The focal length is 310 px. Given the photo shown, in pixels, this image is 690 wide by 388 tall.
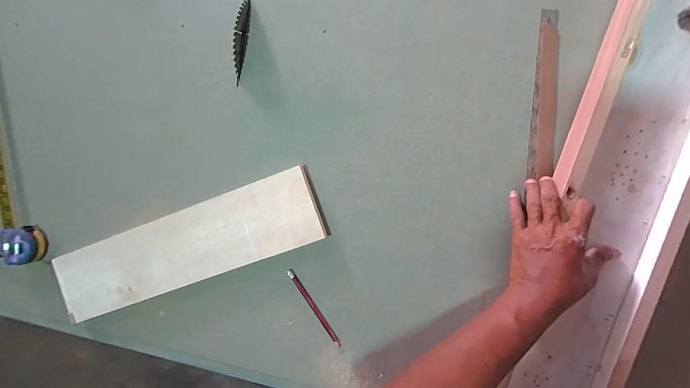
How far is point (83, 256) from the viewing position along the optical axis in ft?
1.900

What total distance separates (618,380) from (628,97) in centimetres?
37.0

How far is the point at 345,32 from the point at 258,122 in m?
0.200

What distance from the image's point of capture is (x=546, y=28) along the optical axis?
448mm

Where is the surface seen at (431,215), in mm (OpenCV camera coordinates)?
(133, 33, 479)

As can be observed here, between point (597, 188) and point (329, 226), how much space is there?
14.96 inches

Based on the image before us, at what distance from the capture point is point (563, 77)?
445 millimetres

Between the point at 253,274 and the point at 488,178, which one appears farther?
the point at 253,274

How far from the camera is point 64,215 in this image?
0.739m

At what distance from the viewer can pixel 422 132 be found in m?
0.475

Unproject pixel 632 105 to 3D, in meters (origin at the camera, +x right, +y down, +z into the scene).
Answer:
(0.383, -0.118, 0.412)

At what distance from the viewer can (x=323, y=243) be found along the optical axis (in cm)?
49.5

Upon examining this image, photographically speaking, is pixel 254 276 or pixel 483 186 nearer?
pixel 483 186

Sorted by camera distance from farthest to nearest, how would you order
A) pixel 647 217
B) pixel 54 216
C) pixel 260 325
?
pixel 54 216
pixel 260 325
pixel 647 217

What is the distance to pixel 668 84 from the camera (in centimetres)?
40.4

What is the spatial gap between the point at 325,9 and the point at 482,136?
31.9 cm

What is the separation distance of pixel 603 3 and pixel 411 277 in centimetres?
47.8

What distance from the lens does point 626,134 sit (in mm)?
413

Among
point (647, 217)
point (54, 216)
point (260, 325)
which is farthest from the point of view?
point (54, 216)

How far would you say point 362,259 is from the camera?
49.9 cm

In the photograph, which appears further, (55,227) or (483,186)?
(55,227)

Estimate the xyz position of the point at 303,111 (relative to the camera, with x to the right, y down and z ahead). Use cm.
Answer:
(-6.7, -13.3, 50.1)

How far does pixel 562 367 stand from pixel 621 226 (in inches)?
8.16
